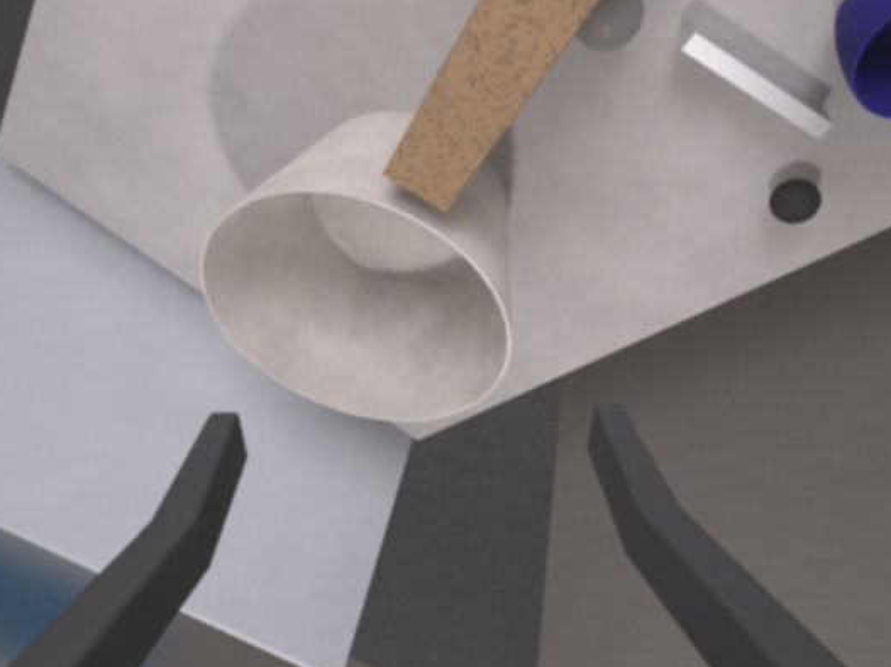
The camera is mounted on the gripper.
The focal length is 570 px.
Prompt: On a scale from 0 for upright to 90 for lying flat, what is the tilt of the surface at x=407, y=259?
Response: Approximately 90 deg.

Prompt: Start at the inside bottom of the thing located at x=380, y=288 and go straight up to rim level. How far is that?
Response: Approximately 135 mm.

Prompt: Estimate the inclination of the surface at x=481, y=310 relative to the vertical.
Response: Approximately 9 deg.

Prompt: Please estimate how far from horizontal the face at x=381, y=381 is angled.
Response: Approximately 82 deg.

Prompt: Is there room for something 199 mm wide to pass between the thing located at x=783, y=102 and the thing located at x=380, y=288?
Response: No.

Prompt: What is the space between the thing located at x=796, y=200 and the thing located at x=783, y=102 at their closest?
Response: Approximately 36 mm.

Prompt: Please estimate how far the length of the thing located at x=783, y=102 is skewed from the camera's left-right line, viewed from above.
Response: Approximately 27 deg.

